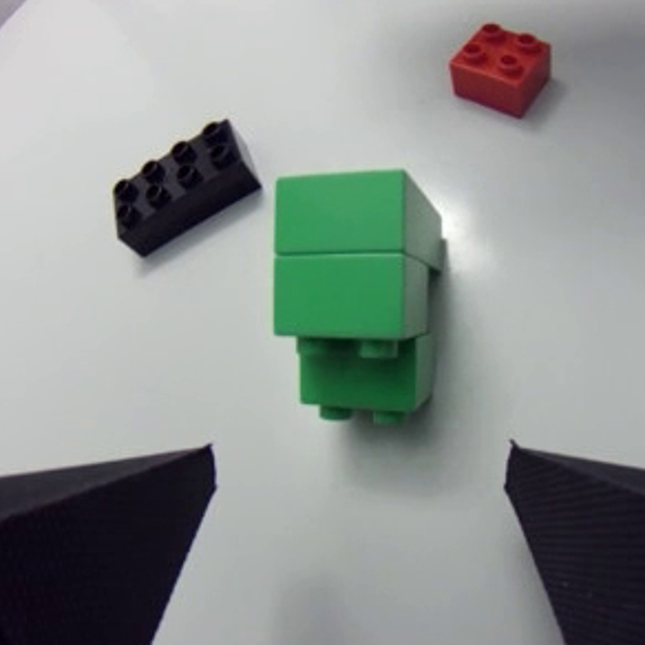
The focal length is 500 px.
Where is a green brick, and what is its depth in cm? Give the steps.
Pixel: (347, 213)
Edge pixels: (356, 252), (365, 173)
Span in the image = √((365 − 356)² + (252 − 173)²) = 80 px
Actual span ≈ 1.8 cm
Distance = focal length × actual span / span in the image = 500 × 1.8 / 80 = 11.2 cm
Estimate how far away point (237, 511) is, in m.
0.157
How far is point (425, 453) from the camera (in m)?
0.148
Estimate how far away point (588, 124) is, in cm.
17.2
